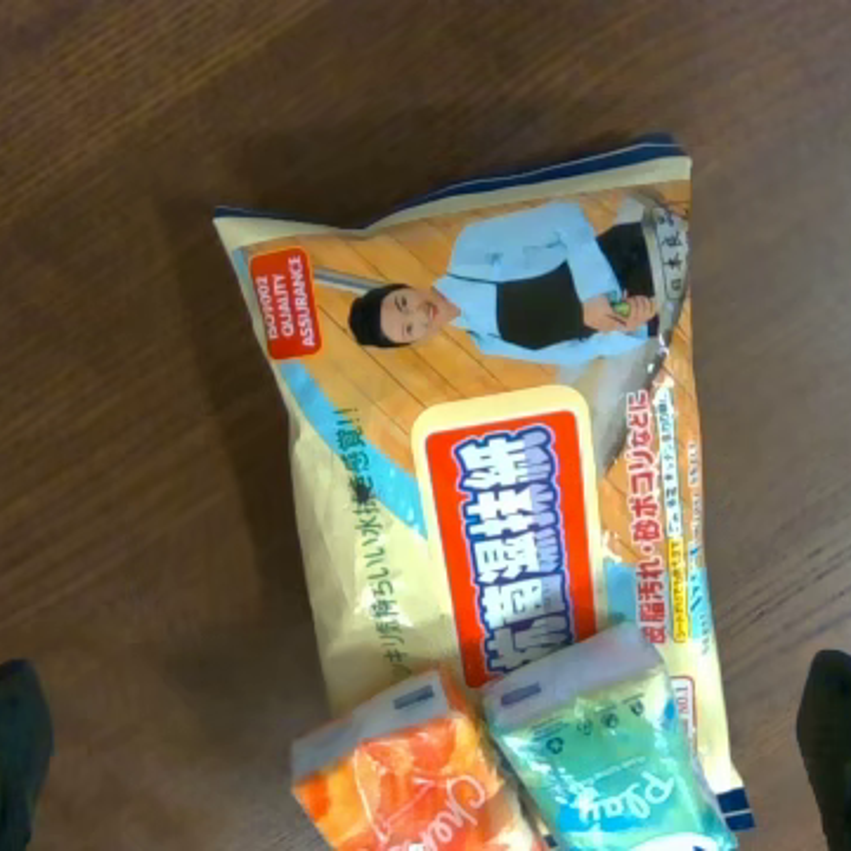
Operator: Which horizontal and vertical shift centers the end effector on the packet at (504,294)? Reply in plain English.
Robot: Go 0.8 in right and 0.5 in up.
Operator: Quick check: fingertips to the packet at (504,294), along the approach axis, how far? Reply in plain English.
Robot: 5.1 in forward.
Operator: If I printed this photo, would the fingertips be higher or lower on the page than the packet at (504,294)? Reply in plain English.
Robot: The fingertips are lower in the photo.
